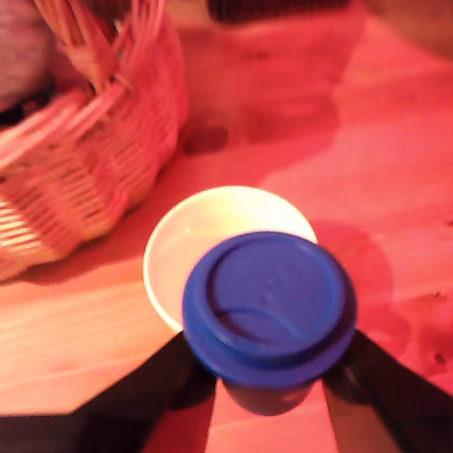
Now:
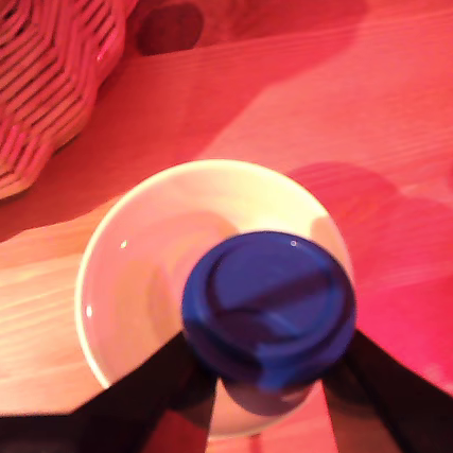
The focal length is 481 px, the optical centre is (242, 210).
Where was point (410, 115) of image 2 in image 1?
[375, 188]
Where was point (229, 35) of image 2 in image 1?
[246, 142]
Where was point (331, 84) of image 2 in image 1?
[317, 170]
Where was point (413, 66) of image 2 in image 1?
[376, 157]
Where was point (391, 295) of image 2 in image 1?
[370, 311]
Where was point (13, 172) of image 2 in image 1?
[104, 210]
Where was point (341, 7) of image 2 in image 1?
[322, 124]
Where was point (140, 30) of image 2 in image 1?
[186, 141]
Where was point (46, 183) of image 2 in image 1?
[118, 235]
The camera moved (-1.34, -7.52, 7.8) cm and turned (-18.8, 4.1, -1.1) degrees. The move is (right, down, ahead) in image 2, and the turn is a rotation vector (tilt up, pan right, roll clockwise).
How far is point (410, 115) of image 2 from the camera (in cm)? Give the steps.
Match in image 1: (375, 188)
Lens distortion: small
With the camera's turn undone = (375, 188) rotated by (18.8, -4.1, 1.1) degrees = (348, 26)
Disparity in y = 26 - 115 = -89 px
Pixels from centre = 26 - 210 = -184 px
Depth = (focal length * move down - pixels from centre * move ahead) / disparity = (481 * (-7.52) - (-184) * 7.8) / (-89) = (-3617.12 - (-1435.2)) / (-89) = -2181.92 / (-89) = 24.5 cm
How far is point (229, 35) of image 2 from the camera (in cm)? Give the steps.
Match in image 1: (246, 142)
Lens distortion: small
With the camera's turn undone = (246, 142) rotated by (18.8, -4.1, 1.1) degrees = (213, -34)
Disparity in y = -34 - 35 = -69 px
Pixels from centre = -34 - 210 = -244 px
Depth = (focal length * move down - pixels from centre * move ahead) / disparity = (481 * (-7.52) - (-244) * 7.8) / (-69) = (-3617.12 - (-1903.2)) / (-69) = -1713.92 / (-69) = 24.8 cm
